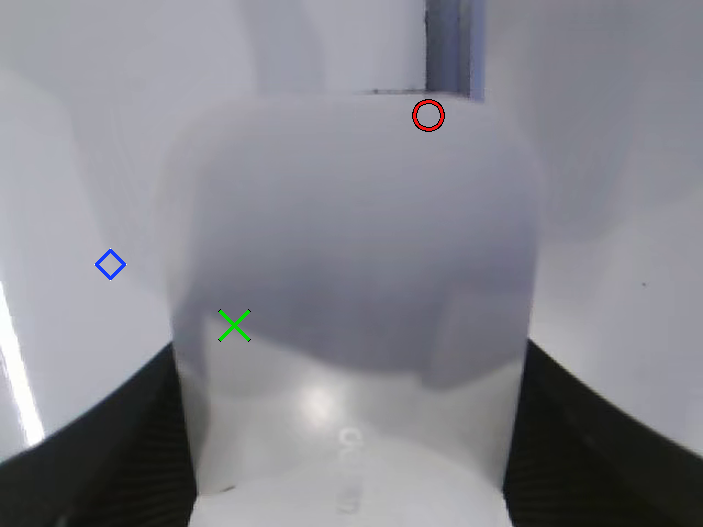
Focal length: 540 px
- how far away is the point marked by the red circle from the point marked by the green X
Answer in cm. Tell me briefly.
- Roughly 4.9 cm.
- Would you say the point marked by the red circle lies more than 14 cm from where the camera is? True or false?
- false
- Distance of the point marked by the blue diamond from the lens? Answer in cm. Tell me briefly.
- Somewhere near 19.5 cm.
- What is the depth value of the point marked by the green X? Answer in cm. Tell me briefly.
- 9.5 cm or so.
